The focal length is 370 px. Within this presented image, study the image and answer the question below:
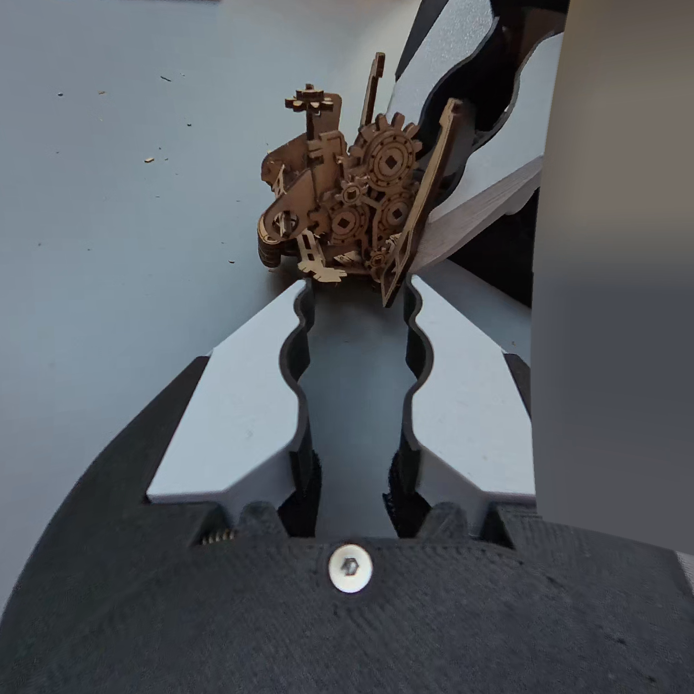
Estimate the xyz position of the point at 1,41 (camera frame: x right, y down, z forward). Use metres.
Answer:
(-0.196, -0.175, 0.201)

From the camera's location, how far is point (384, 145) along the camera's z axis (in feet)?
0.407

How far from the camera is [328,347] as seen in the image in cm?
17.0

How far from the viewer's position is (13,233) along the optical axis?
16.4cm

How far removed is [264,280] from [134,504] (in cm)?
12.5

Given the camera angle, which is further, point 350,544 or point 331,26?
point 331,26

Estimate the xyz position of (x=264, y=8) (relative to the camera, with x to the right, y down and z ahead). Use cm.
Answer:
(-6.2, -25.6, 25.6)

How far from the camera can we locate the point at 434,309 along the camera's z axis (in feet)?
0.360

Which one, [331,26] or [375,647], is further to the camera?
[331,26]

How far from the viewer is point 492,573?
2.05 inches

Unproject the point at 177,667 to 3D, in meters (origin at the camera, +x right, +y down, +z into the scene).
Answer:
(-0.019, 0.036, 0.047)

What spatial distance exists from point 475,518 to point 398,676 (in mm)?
28

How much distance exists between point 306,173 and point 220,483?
103mm

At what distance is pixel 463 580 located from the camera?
0.052 m

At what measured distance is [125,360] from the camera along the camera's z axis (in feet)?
0.504

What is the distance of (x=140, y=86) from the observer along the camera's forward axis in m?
0.207

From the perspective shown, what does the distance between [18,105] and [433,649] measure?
0.281 meters

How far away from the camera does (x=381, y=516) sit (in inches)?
5.87

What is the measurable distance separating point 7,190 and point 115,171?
0.147 ft

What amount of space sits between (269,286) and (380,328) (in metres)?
0.057
